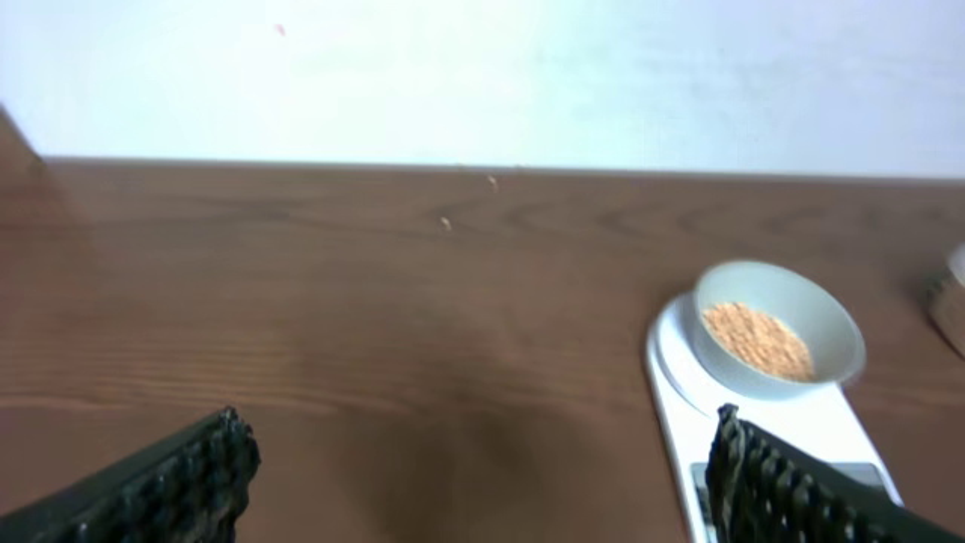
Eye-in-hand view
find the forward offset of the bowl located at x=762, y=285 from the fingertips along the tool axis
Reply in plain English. To be level with the bowl located at x=762, y=285, the gripper must still advance 29.5 cm.
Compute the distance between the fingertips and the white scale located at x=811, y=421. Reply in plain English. Distance from the claw tips to the white scale located at x=811, y=421 is estimated at 38.3 cm.
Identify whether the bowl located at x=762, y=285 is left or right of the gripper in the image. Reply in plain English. To center on the bowl located at x=762, y=285, the arm must translate right.
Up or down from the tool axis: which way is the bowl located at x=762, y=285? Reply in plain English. To aim directly at the bowl located at x=762, y=285, the end effector must shift, in its own frame, down.
